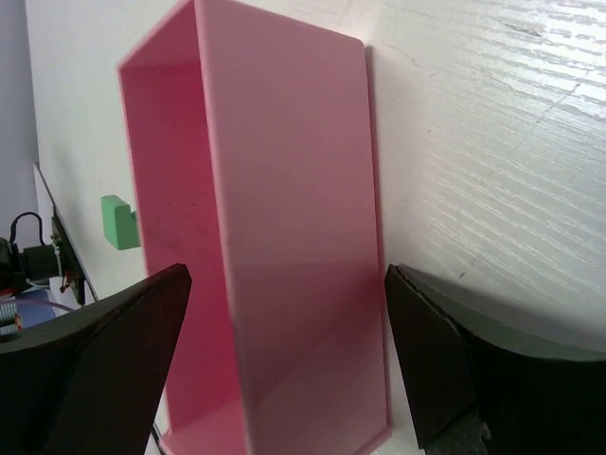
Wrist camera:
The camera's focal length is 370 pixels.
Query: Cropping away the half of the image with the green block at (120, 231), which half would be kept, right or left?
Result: right
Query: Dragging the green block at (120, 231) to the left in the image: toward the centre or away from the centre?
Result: away from the centre
